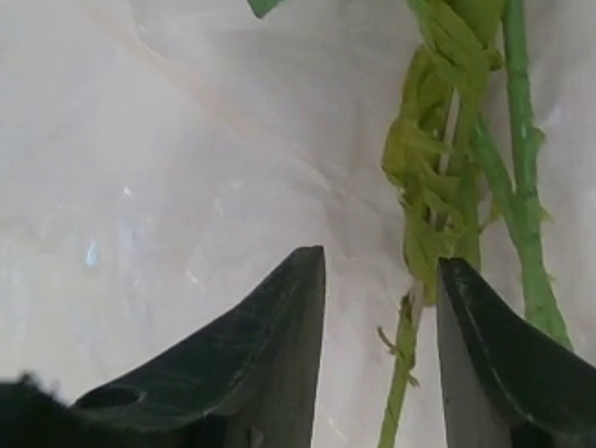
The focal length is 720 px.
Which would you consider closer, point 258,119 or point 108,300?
point 258,119

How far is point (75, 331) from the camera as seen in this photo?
0.20 meters

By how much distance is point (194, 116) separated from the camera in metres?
0.18

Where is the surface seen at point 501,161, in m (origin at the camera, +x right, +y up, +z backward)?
(0.046, 0.014, -0.156)

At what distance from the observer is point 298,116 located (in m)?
0.17

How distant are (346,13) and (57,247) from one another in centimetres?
9.6

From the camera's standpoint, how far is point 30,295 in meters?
0.20

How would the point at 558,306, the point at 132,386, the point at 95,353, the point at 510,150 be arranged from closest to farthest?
the point at 132,386 < the point at 510,150 < the point at 558,306 < the point at 95,353

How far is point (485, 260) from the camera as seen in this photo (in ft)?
0.58

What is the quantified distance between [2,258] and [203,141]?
0.207 ft

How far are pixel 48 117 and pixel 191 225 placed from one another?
43mm

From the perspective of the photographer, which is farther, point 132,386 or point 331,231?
point 331,231

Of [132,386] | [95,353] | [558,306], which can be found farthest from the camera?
[95,353]

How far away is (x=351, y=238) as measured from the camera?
0.600 ft

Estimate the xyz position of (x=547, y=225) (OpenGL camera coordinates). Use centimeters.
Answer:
(6.2, -0.1, -17.4)

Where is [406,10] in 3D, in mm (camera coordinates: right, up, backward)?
(25, 50, -162)

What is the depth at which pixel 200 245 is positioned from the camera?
18.9cm

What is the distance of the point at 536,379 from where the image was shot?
3.15 inches

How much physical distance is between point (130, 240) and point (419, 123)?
84 mm

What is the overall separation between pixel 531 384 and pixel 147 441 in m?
0.05

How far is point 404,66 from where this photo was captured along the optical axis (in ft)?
0.55

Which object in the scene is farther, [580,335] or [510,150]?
[580,335]

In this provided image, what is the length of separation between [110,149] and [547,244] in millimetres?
112
